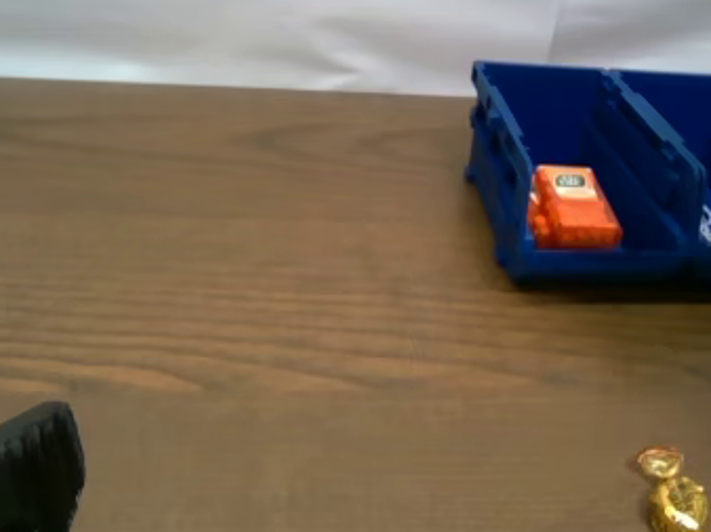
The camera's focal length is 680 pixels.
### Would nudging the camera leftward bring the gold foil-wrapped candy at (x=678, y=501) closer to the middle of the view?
no

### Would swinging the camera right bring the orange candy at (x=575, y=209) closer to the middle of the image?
yes

